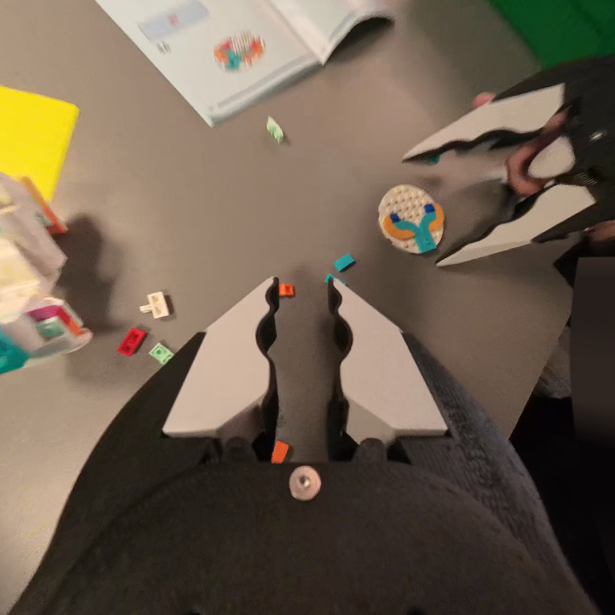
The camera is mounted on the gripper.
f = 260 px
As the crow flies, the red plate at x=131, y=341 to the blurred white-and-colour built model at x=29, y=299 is 49mm.
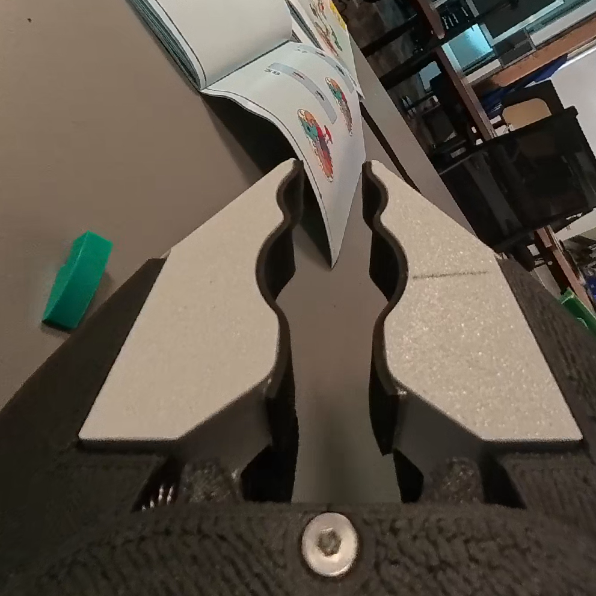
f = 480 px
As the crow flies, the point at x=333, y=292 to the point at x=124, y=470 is 200mm.
